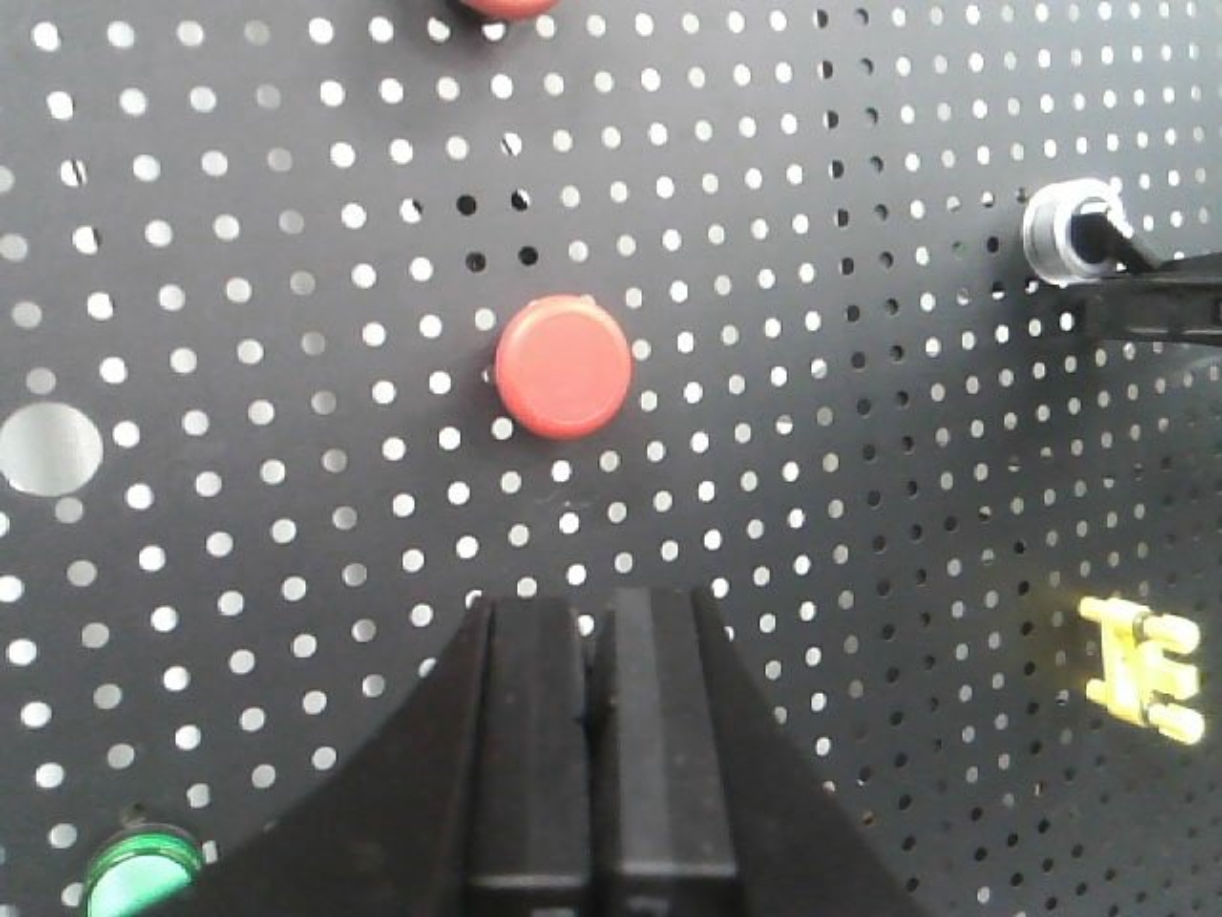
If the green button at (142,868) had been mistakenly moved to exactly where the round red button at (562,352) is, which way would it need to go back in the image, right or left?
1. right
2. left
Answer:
2
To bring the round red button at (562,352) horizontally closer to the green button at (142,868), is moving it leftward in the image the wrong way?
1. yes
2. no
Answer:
2
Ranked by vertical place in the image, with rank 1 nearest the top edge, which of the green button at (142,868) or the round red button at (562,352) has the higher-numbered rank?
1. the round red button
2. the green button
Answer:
2
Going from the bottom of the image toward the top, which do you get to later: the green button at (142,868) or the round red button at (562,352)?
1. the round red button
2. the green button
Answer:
1
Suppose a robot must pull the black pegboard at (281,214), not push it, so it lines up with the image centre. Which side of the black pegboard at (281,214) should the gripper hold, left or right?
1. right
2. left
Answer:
1
